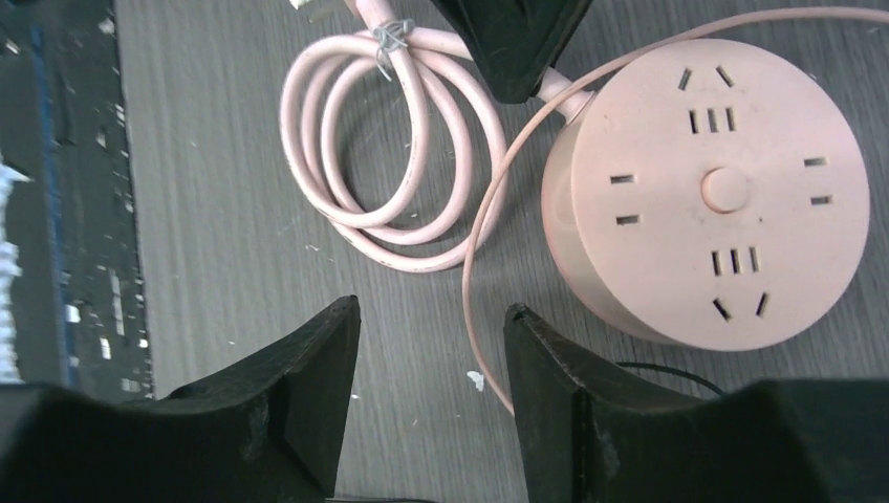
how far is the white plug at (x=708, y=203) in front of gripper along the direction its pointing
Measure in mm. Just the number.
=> 18
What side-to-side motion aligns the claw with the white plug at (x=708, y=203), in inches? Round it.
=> 3 to the right
